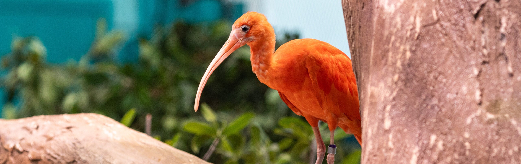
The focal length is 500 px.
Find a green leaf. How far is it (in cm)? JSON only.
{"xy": [199, 128], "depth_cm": 89.1}
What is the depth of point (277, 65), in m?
0.655
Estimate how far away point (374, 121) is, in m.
0.494
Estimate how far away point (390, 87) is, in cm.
48.8
